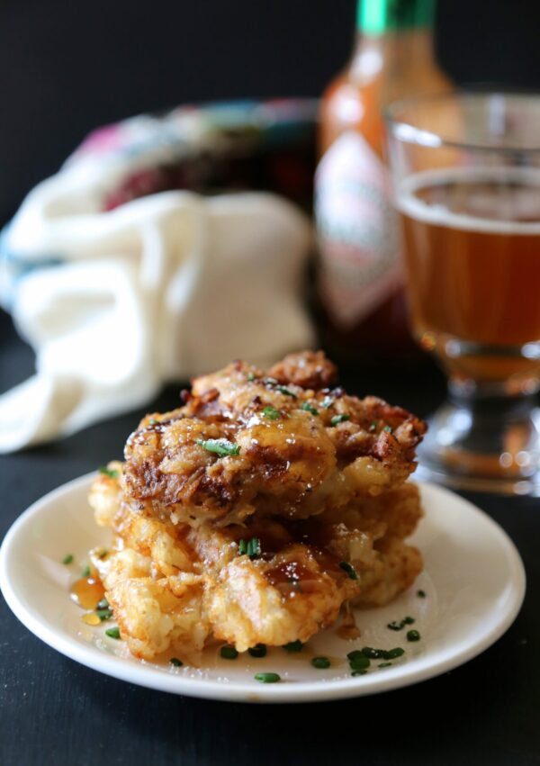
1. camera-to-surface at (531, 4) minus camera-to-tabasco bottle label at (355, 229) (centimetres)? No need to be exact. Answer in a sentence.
The depth of the surface at (531, 4) exceeds that of the tabasco bottle label at (355, 229) by 18 cm.
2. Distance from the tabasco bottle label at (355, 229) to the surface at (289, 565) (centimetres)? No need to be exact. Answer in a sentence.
The straight-line distance between the surface at (289, 565) and the tabasco bottle label at (355, 229) is 26 cm.
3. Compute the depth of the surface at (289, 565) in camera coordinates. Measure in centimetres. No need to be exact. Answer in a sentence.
The surface at (289, 565) has a depth from the camera of 40 cm.
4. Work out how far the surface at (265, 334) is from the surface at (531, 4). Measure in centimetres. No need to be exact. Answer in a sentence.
Going straight from the surface at (265, 334) to the surface at (531, 4) covers 26 cm.
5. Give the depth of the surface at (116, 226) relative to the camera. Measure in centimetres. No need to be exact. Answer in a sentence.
The surface at (116, 226) sits 62 cm from the camera.
